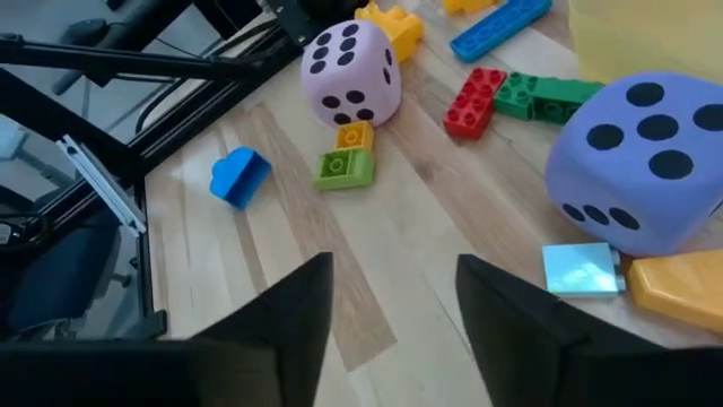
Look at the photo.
A grasp on the lime-green brick @ (347, 169) requires a jaw opening of about 0.036 meters.
Between the lime-green brick @ (347, 169) and the orange-yellow block @ (680, 284), the one that comes first in depth is the orange-yellow block.
The pink dotted die @ (348, 72) appears at a camera distance of 0.323 meters.
To fit around the blue rounded block @ (238, 178), the fingers should spread 0.056 meters.
The estimate for the length of the lime-green brick @ (347, 169) is 0.054 meters.
In the depth comparison of the blue rounded block @ (238, 178) and the small pale-blue square tile @ (582, 269), the closer one is the small pale-blue square tile.
